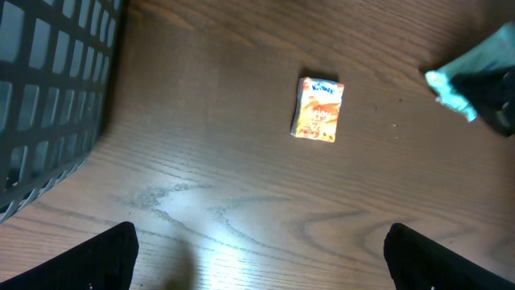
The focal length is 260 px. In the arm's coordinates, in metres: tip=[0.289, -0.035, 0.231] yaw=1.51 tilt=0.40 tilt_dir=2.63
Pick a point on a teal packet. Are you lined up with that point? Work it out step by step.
Teal packet: pixel (491, 56)
Spot straight below the gripper: (224, 153)
Offset right in the image ≈ 0.329 m
Offset up in the image ≈ 0.123 m
Image right, in the arm's axes = (cos(yaw), sin(yaw)) = (cos(1.51), sin(1.51)) = (0.061, 0.998)
Image up, in the arm's axes = (-sin(yaw), cos(yaw)) = (-0.998, 0.061)
Move = offset right × image right + offset up × image up = 0.329 × (0.061, 0.998) + 0.123 × (-0.998, 0.061) = (-0.103, 0.336) m
Goal = tip + move = (0.289, -0.035) + (-0.103, 0.336) = (0.186, 0.301) m
Length of the move = √((-0.103)² + 0.336²) = 0.351 m
Lined up (within 0.02 m)? 0.351 ≥ 0.02, so no
